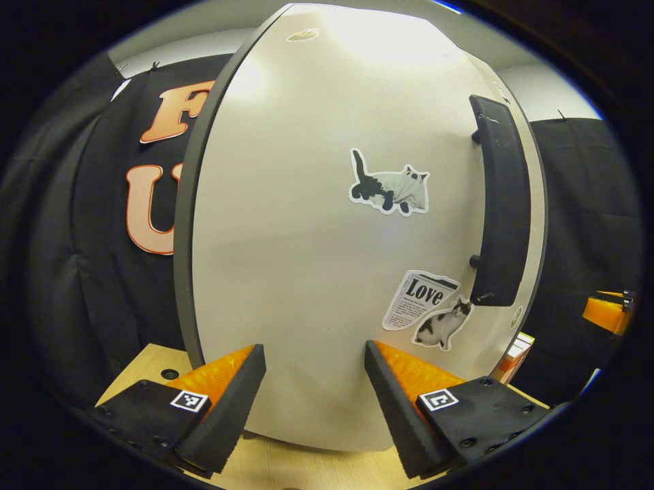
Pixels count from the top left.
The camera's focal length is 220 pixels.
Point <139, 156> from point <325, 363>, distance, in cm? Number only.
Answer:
80.2
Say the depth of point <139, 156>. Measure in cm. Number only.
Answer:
45.1
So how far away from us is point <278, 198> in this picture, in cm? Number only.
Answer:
14.0
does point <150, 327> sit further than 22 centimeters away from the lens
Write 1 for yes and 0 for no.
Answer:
1
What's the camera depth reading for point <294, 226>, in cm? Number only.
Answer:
14.3
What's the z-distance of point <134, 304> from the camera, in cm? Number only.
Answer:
51.6
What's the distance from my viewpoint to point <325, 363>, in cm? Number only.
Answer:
15.6
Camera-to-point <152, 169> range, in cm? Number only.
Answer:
46.6
